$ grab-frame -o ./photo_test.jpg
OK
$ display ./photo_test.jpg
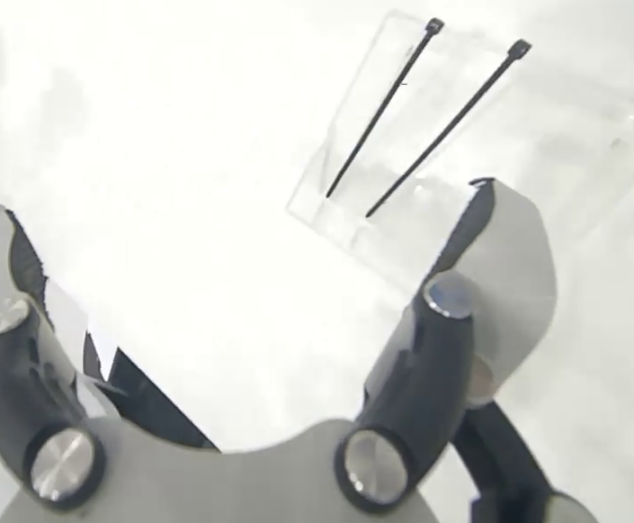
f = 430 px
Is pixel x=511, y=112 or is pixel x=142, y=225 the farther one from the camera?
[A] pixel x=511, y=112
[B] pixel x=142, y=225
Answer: B
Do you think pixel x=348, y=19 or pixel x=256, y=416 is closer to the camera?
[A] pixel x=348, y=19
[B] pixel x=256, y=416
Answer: A
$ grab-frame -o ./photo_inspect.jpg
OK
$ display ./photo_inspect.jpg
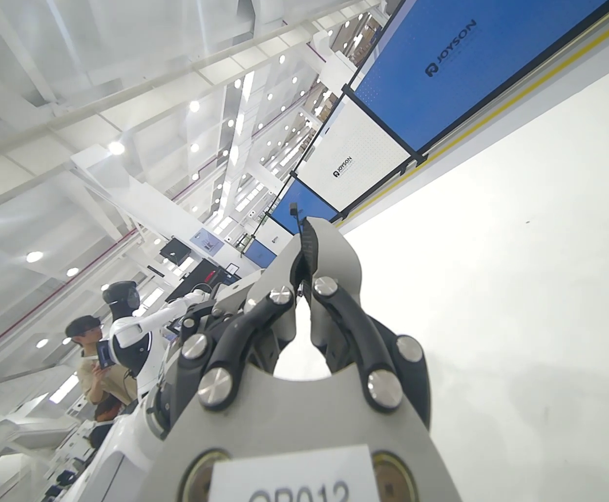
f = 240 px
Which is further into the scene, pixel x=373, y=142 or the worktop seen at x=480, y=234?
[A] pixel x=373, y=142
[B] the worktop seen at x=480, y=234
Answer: A
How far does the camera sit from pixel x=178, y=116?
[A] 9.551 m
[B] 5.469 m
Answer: B
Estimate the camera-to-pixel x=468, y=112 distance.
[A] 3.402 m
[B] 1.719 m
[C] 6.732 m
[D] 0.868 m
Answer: B
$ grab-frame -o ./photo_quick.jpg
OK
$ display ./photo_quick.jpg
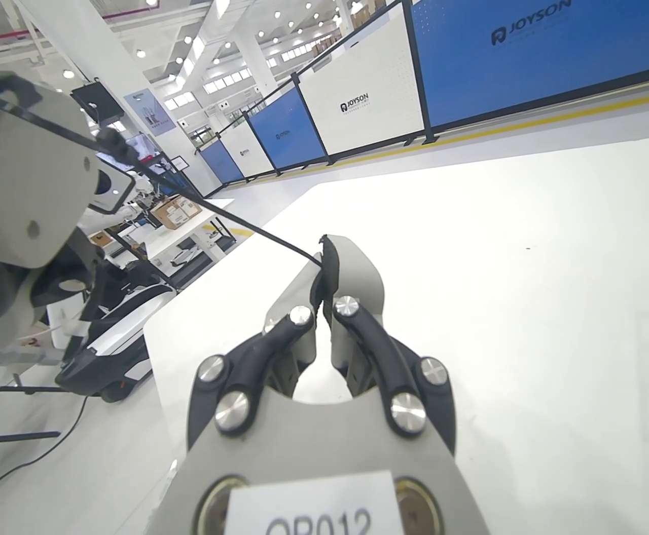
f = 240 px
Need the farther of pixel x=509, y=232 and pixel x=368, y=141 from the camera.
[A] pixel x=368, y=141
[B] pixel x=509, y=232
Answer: A
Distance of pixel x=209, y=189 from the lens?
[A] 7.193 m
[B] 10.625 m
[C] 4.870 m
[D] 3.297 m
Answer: C
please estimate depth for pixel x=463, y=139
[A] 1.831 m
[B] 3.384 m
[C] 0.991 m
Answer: A
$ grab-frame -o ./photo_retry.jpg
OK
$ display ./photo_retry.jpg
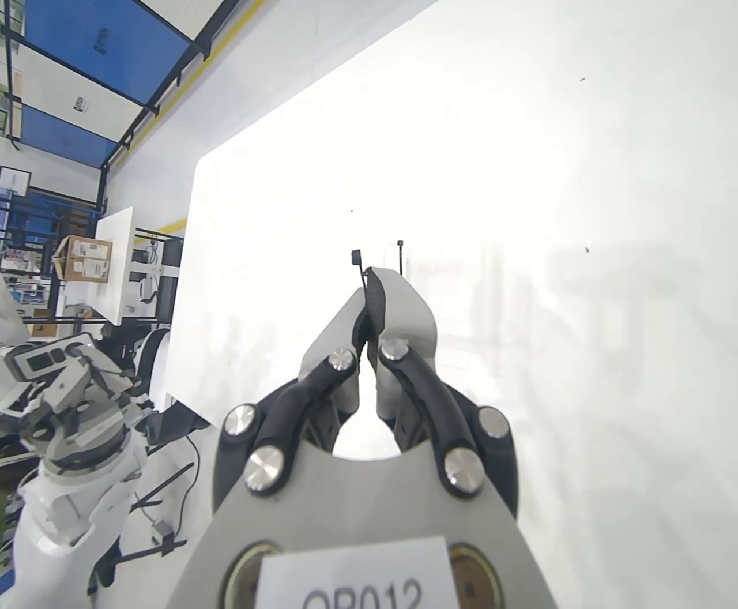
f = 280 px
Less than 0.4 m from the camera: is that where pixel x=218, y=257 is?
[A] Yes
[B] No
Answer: B
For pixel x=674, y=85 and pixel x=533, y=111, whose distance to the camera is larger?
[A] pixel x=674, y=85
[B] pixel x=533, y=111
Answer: B
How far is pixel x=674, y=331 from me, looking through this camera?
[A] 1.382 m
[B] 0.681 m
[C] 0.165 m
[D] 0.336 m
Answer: C
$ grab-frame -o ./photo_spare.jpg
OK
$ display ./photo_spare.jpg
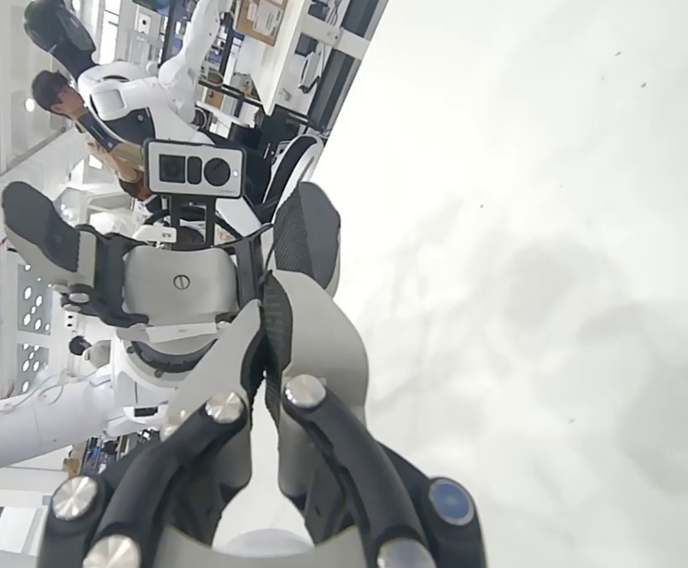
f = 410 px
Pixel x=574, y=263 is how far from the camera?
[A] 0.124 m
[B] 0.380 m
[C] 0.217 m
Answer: C
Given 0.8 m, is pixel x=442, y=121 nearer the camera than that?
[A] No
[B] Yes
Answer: B
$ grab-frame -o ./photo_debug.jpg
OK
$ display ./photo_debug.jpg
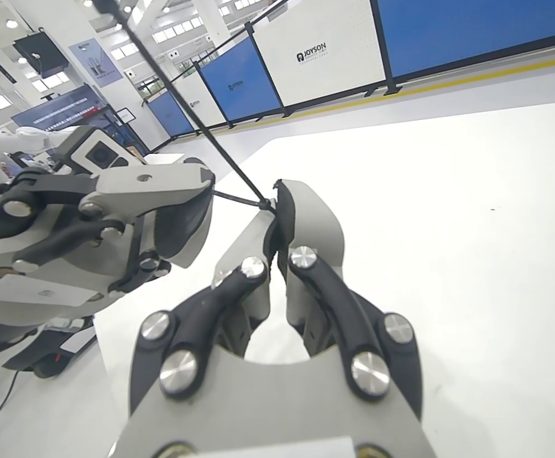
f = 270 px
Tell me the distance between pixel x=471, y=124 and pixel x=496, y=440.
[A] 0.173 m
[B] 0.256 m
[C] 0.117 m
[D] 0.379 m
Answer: D
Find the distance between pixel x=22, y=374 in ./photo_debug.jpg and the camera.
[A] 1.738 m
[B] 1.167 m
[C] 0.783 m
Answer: A
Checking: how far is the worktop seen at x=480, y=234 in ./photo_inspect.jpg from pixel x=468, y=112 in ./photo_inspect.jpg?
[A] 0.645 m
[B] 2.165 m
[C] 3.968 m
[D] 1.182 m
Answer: B
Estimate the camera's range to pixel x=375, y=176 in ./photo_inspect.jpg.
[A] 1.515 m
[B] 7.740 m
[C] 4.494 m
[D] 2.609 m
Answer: D
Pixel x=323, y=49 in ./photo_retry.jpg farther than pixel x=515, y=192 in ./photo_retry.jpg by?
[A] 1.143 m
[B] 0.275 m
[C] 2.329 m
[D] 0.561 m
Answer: A
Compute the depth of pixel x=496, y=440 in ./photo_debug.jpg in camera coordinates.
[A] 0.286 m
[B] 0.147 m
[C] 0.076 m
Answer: B
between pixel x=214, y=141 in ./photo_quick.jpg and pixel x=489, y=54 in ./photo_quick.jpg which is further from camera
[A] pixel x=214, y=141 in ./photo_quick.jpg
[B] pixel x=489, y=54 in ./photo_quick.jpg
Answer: A
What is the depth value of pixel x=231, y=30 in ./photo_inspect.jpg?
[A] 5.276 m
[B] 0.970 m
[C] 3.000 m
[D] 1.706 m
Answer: A
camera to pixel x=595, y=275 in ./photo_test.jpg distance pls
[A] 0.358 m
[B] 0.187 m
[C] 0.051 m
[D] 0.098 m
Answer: B
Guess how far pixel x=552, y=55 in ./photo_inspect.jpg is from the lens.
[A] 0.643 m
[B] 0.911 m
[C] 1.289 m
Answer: C
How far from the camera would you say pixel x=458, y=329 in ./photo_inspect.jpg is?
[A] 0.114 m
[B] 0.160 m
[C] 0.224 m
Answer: C
